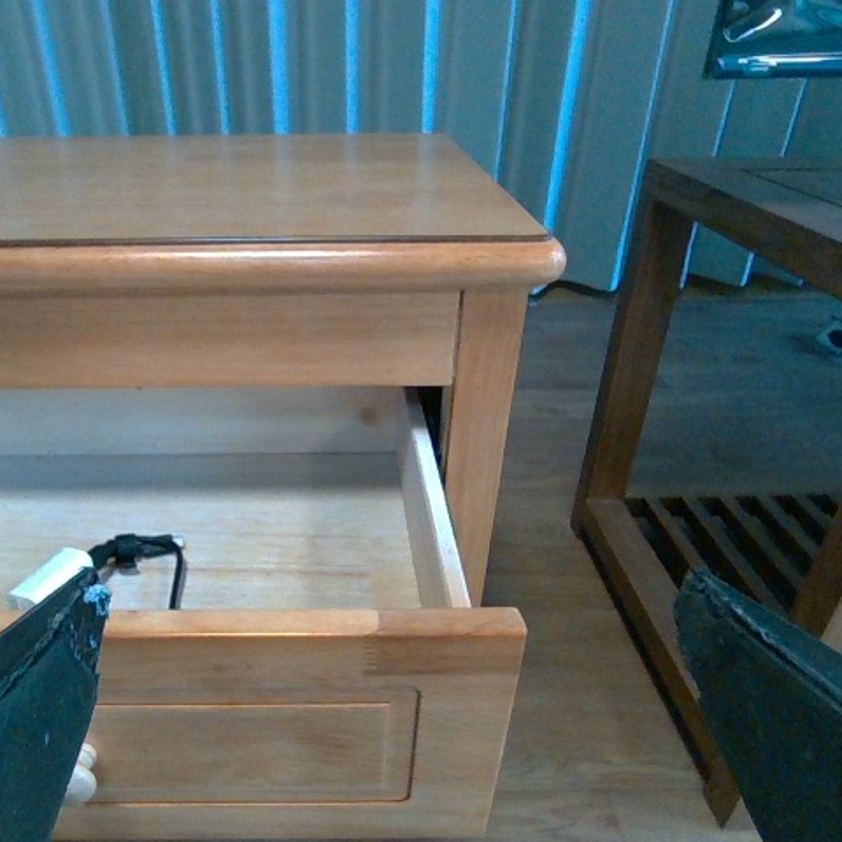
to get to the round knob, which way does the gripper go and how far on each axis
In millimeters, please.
Left 105 mm / down 202 mm / forward 93 mm
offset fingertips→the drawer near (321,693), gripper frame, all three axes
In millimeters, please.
Left 8 mm / down 160 mm / forward 112 mm
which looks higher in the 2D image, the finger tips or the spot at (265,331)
The spot at (265,331)
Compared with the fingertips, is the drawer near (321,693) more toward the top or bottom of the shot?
Bottom
